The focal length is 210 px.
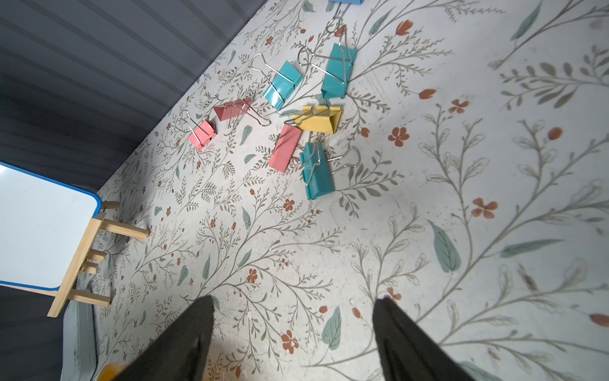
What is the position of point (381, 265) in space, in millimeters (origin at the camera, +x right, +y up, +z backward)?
(72, -61, -177)

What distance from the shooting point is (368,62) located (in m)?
0.225

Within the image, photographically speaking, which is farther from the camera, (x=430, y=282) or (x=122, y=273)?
(x=122, y=273)

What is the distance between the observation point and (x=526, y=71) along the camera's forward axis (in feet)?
0.493

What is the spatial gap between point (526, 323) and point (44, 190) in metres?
0.567

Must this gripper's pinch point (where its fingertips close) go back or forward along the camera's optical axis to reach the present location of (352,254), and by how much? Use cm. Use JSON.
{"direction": "forward", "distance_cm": 9.7}

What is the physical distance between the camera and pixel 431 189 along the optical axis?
0.168m

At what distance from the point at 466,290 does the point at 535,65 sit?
15.2cm

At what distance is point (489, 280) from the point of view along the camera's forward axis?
0.139 metres

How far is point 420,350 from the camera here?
63 mm

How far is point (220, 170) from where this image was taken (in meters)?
0.335

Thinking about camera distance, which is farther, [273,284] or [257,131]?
[257,131]

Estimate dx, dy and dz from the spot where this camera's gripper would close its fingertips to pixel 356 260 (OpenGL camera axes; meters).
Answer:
(0.054, -0.011, -0.094)

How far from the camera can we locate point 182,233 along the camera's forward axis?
358 mm

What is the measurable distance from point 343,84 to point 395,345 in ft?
0.705

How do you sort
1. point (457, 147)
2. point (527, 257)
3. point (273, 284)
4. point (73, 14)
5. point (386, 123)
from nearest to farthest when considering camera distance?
point (527, 257)
point (457, 147)
point (386, 123)
point (273, 284)
point (73, 14)

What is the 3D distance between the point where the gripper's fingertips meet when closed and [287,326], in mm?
143

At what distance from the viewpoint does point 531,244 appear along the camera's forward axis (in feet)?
0.432

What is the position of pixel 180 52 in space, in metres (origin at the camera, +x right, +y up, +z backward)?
(-0.232, 0.254, -0.435)

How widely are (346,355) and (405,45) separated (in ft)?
0.872

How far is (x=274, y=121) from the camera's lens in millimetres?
288

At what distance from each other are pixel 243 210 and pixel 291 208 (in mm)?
79

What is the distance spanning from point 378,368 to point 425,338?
0.422 feet

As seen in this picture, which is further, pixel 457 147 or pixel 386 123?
pixel 386 123

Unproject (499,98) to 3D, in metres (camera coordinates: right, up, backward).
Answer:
(0.149, 0.060, -0.156)

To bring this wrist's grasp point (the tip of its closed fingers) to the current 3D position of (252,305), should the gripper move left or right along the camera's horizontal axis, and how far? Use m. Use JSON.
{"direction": "left", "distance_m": 0.049}

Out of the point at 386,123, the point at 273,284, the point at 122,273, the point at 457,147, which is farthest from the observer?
the point at 122,273
